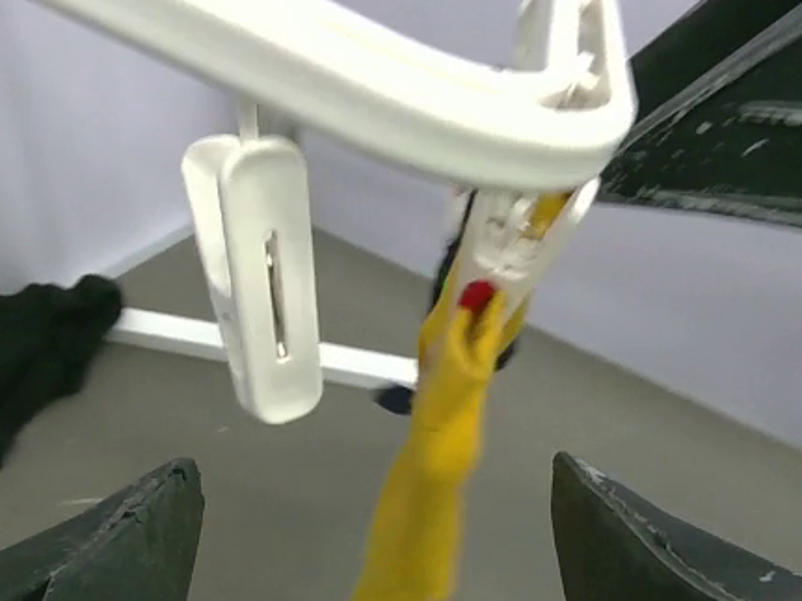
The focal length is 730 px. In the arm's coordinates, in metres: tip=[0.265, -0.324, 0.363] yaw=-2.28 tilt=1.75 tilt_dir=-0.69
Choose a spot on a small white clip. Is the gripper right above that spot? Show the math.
Small white clip: at (244, 183)
Spot straight below the gripper: (373, 474)
Gap right in the image ≈ -0.026 m
Gap up in the image ≈ 0.008 m
Image right, in the arm's axes = (cos(yaw), sin(yaw)) = (cos(-2.28), sin(-2.28)) = (-0.651, -0.759)
Image up, in the arm's axes = (-sin(yaw), cos(yaw)) = (0.759, -0.651)
Move = gap right · image right + gap up · image up = -0.026 · (-0.651, -0.759) + 0.008 · (0.759, -0.651) = (0.023, 0.015) m
Target = tip + move = (0.265, -0.324) + (0.023, 0.015) = (0.288, -0.309) m
Length of the move = √(0.023² + 0.015²) = 0.027 m
Lined up (within 0.02 m)? 0.027 ≥ 0.02, so no
